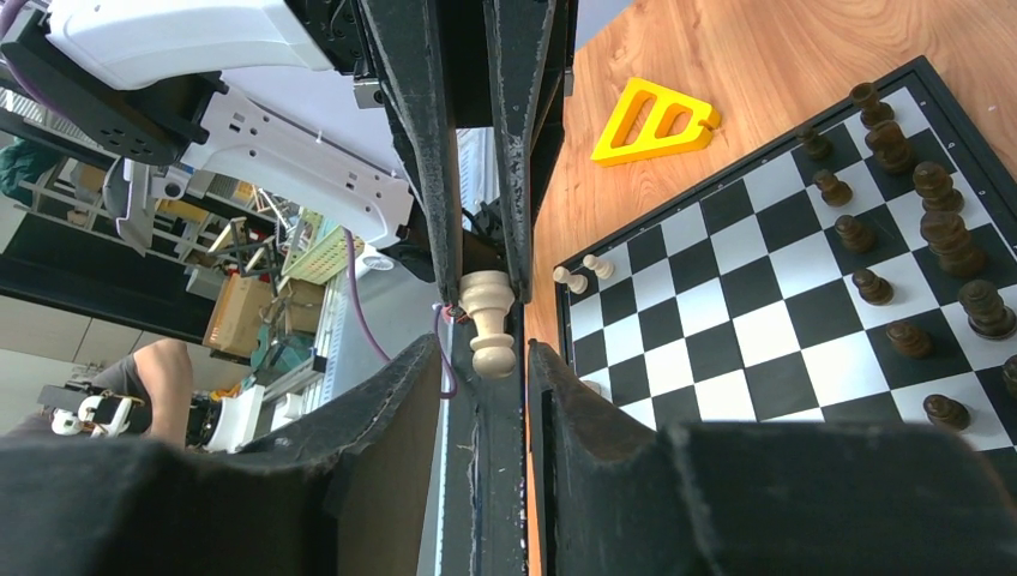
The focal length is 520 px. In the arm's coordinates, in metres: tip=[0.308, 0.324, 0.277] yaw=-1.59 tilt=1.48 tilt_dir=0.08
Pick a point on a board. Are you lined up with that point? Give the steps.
Board: at (729, 333)
Where the gripper would land if lowered vertically: (796, 473)
Offset right in the picture ≈ -0.018 m
Offset up in the picture ≈ 0.095 m
Picture right, in the arm's axes = (cos(yaw), sin(yaw)) = (cos(-1.59), sin(-1.59)) = (-0.019, -1.000)
Picture up, in the arm's axes = (-sin(yaw), cos(yaw)) = (1.000, -0.019)
Move = offset right × picture right + offset up × picture up = -0.018 × (-0.019, -1.000) + 0.095 × (1.000, -0.019) = (0.095, 0.016) m
Target = tip + move = (0.308, 0.324) + (0.095, 0.016) = (0.403, 0.340) m
Distance to move = √(0.095² + 0.016²) = 0.096 m
Lined up (within 0.02 m)? 0.096 ≥ 0.02, so no
